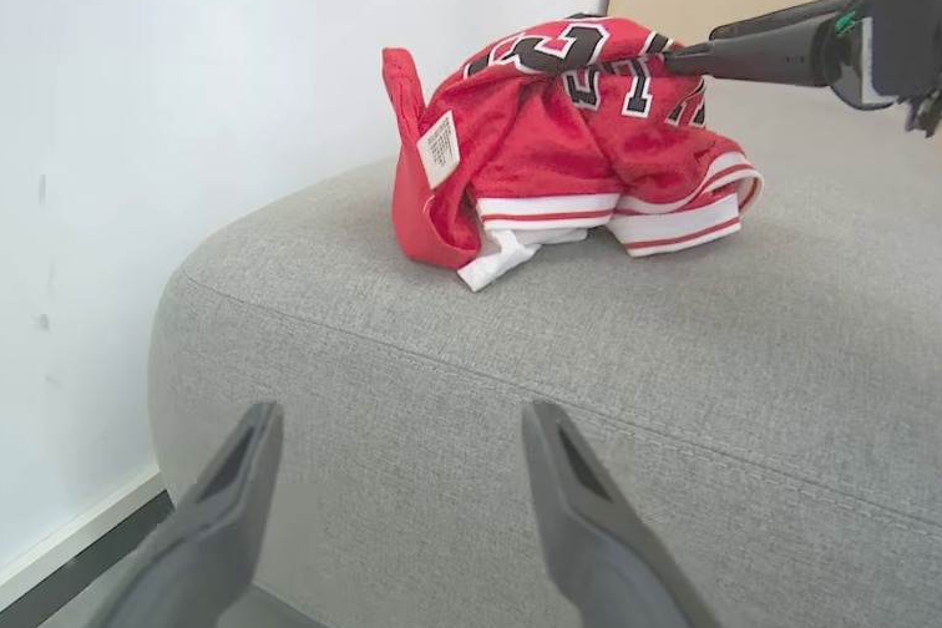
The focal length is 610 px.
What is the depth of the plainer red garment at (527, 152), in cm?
31.8
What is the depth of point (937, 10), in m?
0.210
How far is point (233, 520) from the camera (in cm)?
8.1
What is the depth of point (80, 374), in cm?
48.6
